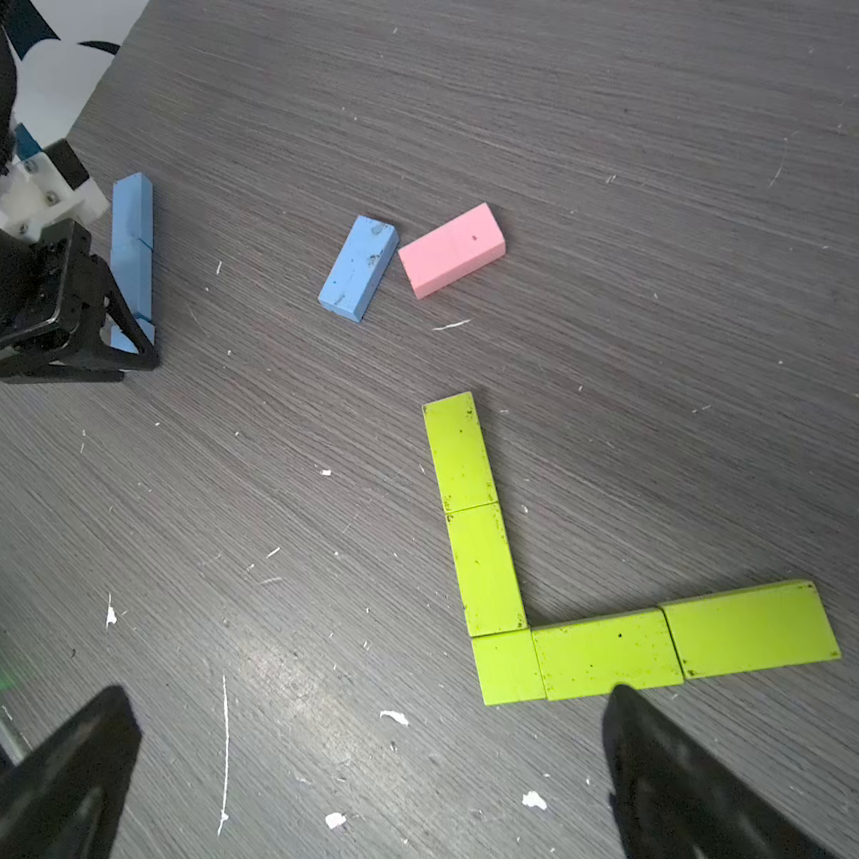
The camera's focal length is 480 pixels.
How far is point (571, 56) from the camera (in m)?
0.317
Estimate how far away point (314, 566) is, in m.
0.296
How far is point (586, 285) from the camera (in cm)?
28.1
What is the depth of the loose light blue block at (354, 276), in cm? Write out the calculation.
True size: about 6.4 cm
Edges: (337, 313), (382, 221)
Apparent size = sqrt((382 - 337)^2 + (313 - 221)^2) = 102 px
Depth = focal length * true size / apparent size = 480 * 6.4 / 102 = 30.1 cm
